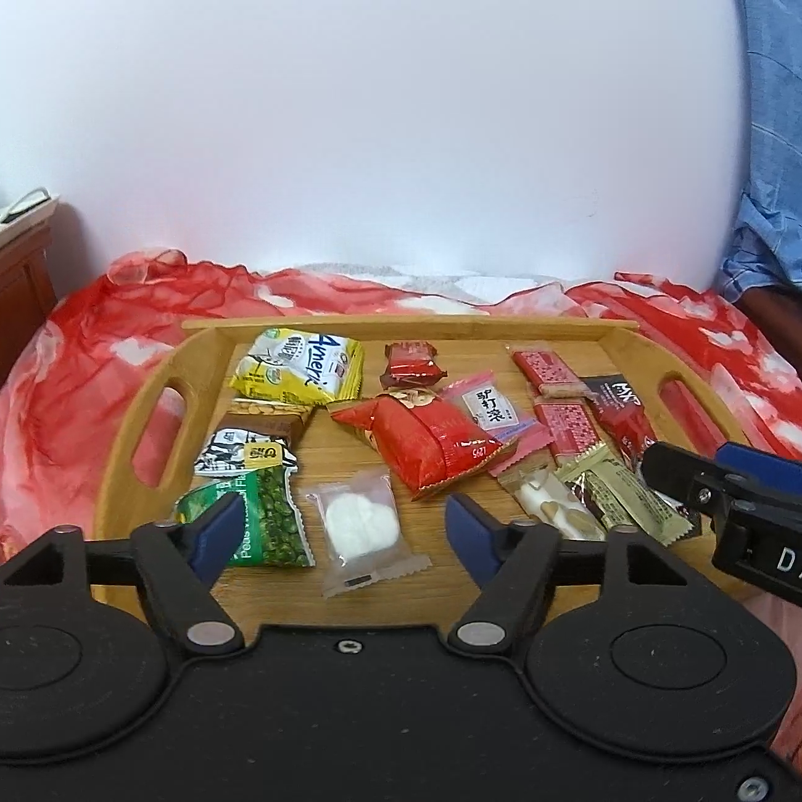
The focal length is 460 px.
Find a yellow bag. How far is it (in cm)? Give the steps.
Position in the image: (300, 371)
Edge pixels: (242, 360), (362, 376)
Size in pixels = sqrt((362 - 242)^2 + (376 - 360)^2) = 121 px
Actual size ≈ 7.9 cm
Distance from the camera = focal length * actual size / size in pixels = 460 * 7.9 / 121 = 30.0 cm
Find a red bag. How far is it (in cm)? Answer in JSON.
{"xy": [426, 445], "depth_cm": 21.0}
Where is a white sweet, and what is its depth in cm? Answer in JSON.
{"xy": [361, 528], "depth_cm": 19.4}
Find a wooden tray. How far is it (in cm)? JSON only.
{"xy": [124, 445], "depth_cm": 21.6}
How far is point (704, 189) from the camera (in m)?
0.473
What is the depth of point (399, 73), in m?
0.427
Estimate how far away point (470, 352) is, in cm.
33.4
